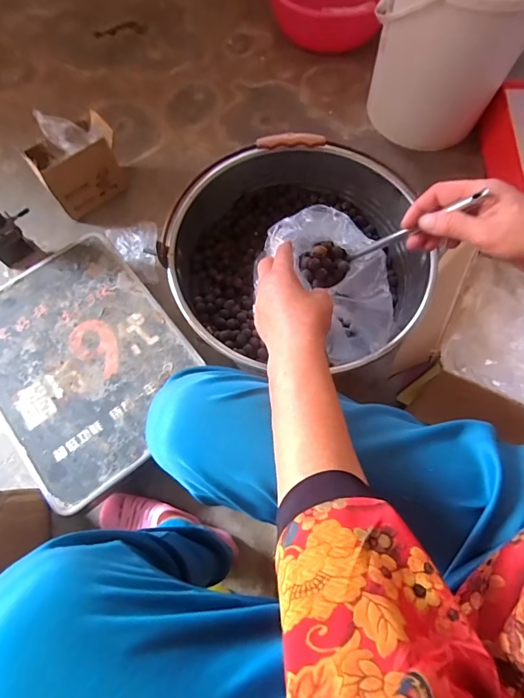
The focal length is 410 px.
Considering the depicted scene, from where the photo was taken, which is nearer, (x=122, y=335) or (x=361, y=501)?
(x=361, y=501)

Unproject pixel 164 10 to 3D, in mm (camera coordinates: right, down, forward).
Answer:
(-263, -916, 1096)

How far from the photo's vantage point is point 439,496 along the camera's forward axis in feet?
0.995

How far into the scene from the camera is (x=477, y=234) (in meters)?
0.328

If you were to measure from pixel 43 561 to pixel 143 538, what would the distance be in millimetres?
102

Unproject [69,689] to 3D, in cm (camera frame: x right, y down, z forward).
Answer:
(-11.5, 20.3, 24.2)

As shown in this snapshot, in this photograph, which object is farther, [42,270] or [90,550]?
[42,270]

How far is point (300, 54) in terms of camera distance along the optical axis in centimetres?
103.6

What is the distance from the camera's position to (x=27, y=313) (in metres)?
0.699

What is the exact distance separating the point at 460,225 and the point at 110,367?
54.8 cm

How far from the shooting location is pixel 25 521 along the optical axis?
22.85 inches

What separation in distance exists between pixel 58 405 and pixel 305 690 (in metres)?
0.591

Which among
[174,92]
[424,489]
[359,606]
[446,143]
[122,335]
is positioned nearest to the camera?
[359,606]

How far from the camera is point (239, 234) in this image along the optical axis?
1.971 feet

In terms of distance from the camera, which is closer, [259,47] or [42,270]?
[42,270]

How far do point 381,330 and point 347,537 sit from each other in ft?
0.955

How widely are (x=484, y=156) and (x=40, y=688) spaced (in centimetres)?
110.2

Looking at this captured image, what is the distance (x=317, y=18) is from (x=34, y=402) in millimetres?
1026

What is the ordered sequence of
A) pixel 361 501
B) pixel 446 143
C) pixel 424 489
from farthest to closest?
pixel 446 143 > pixel 424 489 > pixel 361 501

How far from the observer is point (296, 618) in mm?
197

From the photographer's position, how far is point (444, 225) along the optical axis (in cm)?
34.8

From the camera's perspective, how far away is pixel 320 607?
7.74 inches

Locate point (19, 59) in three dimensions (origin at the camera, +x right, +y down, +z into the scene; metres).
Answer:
(-0.603, -0.719, 1.008)
